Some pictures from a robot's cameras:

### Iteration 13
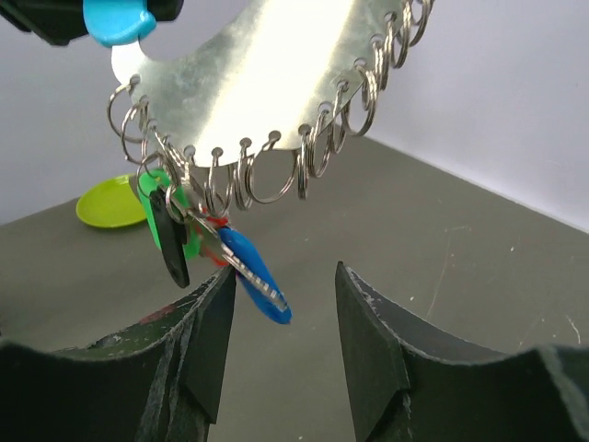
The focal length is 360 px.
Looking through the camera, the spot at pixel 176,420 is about 7.5 cm away.
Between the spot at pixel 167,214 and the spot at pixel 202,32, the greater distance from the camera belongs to the spot at pixel 202,32.
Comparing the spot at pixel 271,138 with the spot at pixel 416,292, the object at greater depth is the spot at pixel 416,292.

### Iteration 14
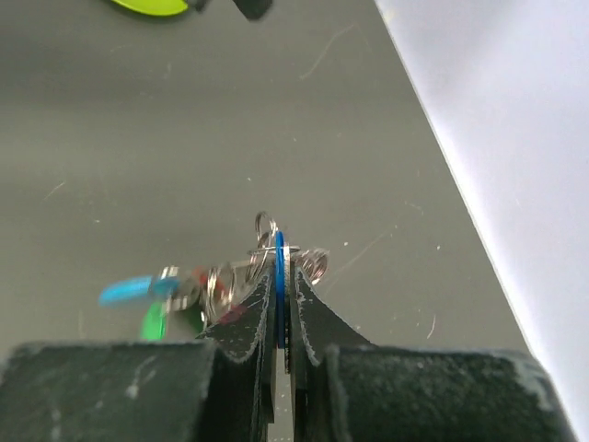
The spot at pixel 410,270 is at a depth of 54.7 cm.
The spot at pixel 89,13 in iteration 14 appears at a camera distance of 44.7 cm.
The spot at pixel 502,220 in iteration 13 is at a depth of 56.7 cm.

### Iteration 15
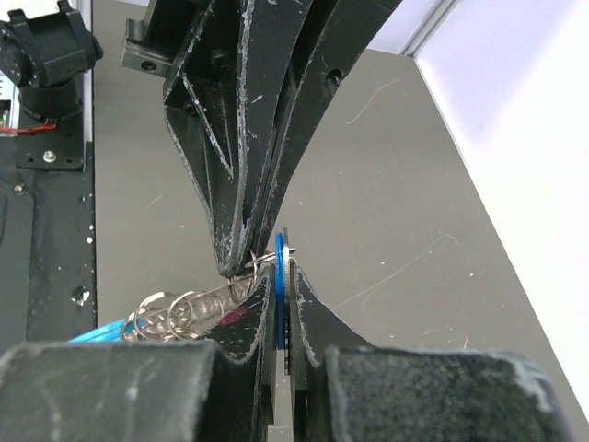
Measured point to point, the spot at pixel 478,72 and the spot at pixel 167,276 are 75.3 cm apart.
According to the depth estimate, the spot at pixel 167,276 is 44.0 cm from the camera.
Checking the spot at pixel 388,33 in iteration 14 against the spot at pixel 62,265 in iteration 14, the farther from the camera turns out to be the spot at pixel 388,33 in iteration 14.

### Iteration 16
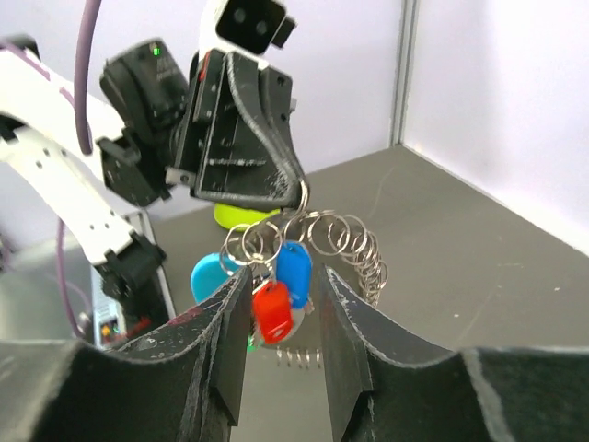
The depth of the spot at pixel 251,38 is 26.2 cm.
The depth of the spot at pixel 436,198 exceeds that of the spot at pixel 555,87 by 18.0 cm.
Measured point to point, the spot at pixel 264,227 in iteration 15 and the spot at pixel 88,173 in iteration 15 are 41.4 cm apart.

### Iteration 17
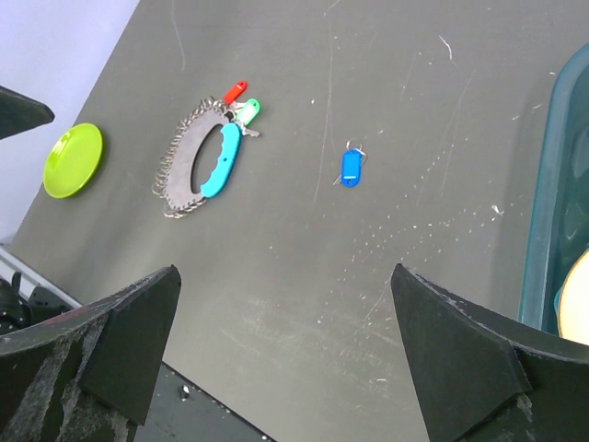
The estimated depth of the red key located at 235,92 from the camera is 56.2 cm.
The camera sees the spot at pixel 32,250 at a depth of 66.1 cm.
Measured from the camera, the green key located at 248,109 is 52.3 cm away.
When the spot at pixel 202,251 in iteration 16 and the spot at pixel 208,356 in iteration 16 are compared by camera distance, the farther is the spot at pixel 202,251 in iteration 16.
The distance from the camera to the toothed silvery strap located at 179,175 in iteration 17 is 56.0 cm.
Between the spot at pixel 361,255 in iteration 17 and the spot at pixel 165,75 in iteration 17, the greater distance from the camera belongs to the spot at pixel 165,75 in iteration 17.
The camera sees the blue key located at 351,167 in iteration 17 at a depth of 44.0 cm.
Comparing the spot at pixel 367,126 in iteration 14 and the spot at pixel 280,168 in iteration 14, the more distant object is the spot at pixel 367,126 in iteration 14.
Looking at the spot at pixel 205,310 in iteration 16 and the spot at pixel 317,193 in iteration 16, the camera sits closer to the spot at pixel 205,310 in iteration 16.
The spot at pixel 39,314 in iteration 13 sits 43.3 cm from the camera.
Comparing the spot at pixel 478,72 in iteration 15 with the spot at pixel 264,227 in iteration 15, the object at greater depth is the spot at pixel 478,72 in iteration 15.
